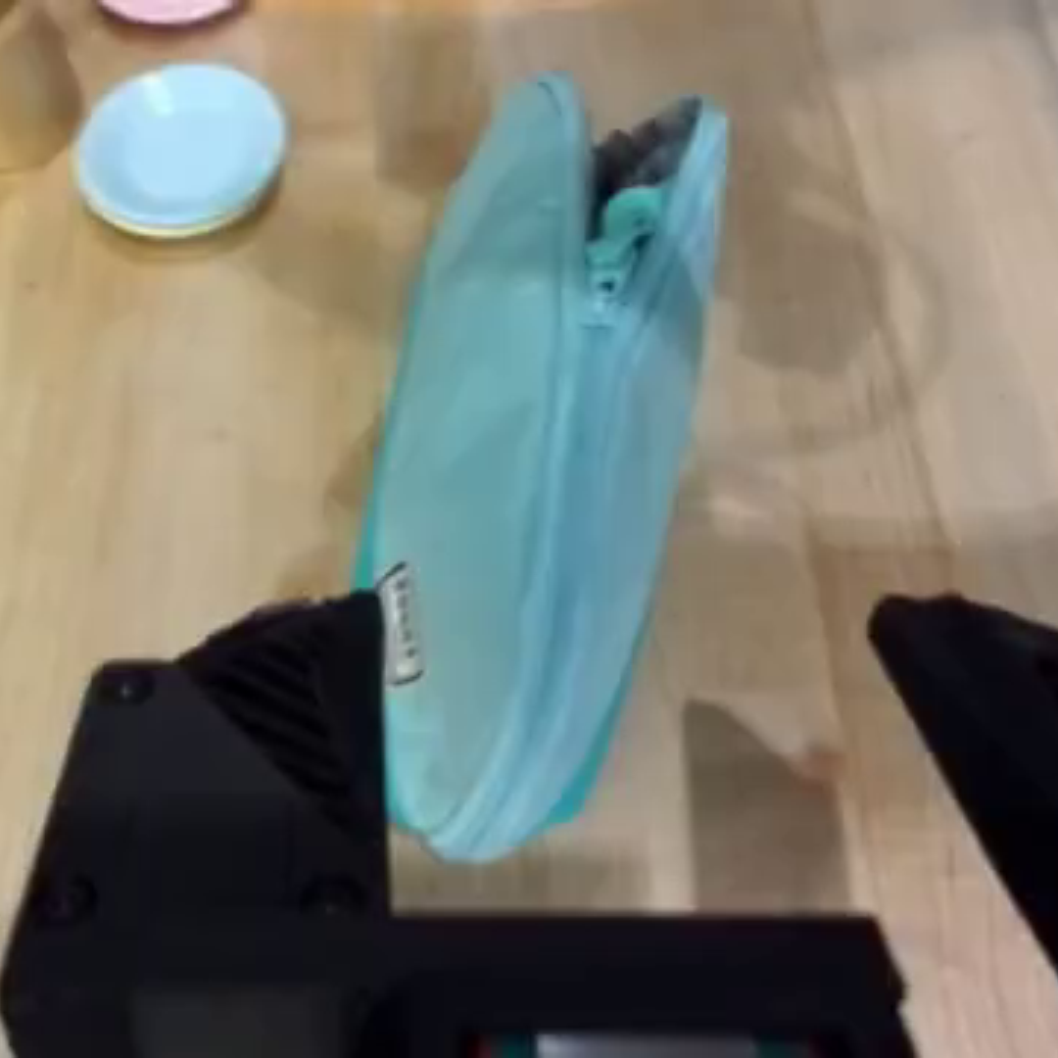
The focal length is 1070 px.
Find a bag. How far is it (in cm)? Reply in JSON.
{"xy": [545, 392], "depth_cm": 27.0}
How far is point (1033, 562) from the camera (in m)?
0.340
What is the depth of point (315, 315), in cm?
39.0
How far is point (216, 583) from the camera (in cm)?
35.0
